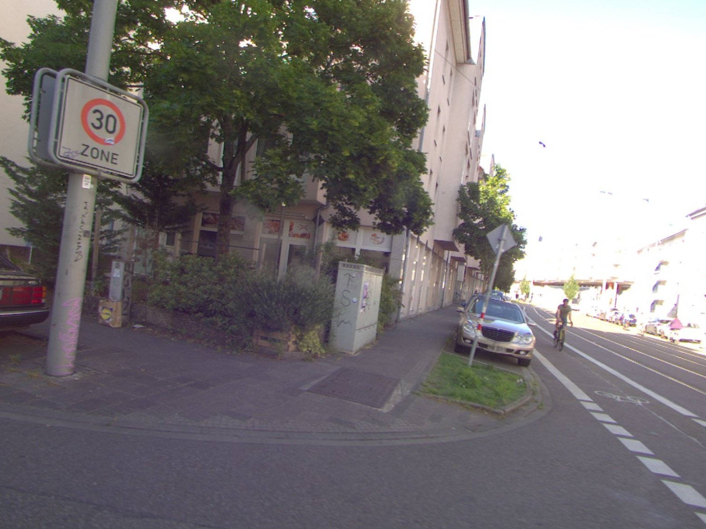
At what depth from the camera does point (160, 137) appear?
6714 millimetres

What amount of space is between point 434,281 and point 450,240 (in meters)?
3.61

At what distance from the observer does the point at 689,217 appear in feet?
137

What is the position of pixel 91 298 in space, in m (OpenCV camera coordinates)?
(-5.07, 0.64, 8.81)

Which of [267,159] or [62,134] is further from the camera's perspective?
[267,159]

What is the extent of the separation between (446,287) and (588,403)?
2663 centimetres

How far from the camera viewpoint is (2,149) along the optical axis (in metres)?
18.9

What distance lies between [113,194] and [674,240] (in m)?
73.3

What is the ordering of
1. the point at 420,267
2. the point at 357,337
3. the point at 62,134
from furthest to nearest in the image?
the point at 420,267
the point at 357,337
the point at 62,134

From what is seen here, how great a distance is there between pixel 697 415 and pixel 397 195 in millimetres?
6549

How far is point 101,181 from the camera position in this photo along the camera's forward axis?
554 centimetres

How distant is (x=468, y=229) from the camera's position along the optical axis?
21678mm

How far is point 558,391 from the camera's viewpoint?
8452 mm

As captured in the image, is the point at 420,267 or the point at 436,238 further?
the point at 436,238

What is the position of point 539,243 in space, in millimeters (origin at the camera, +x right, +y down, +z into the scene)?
(13389, -1449, 32380)

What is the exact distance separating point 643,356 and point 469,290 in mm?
37217

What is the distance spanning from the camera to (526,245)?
35105 mm

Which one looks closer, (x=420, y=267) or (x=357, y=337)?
(x=357, y=337)

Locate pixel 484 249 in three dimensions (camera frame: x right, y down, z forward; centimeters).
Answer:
(630, -67, 2162)

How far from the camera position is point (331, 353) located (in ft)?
26.9

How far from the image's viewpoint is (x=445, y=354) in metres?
10.5

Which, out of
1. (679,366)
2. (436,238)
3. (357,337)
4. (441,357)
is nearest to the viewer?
(357,337)

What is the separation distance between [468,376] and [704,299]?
40.6 m
